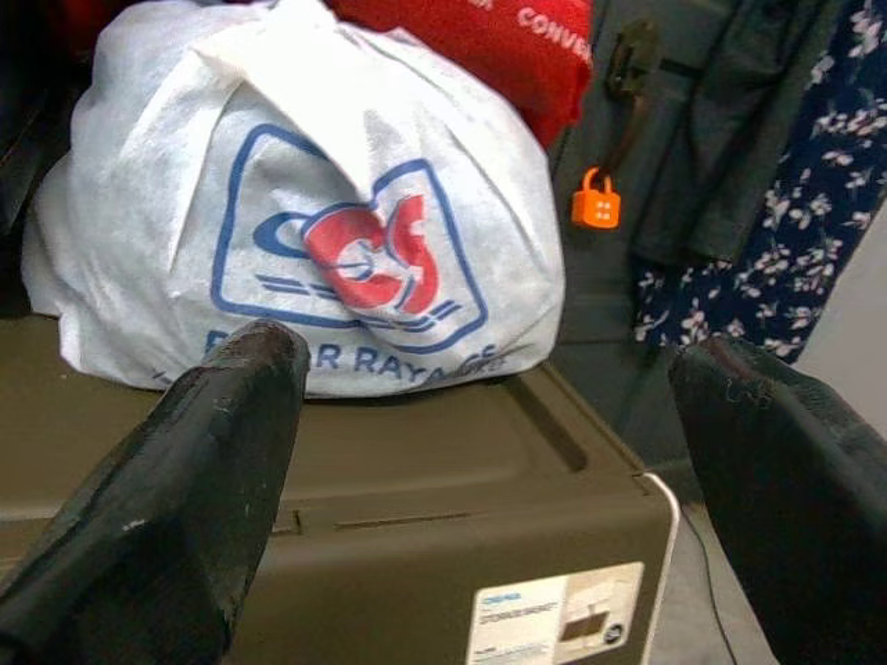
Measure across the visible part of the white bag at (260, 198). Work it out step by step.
Actual size: about 31.5 cm
Edges: (35, 198), (552, 198)
Apparent size = 552 - 35 = 517 px
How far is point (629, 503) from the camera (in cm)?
30.3
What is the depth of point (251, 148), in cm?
27.7
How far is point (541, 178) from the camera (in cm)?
40.0
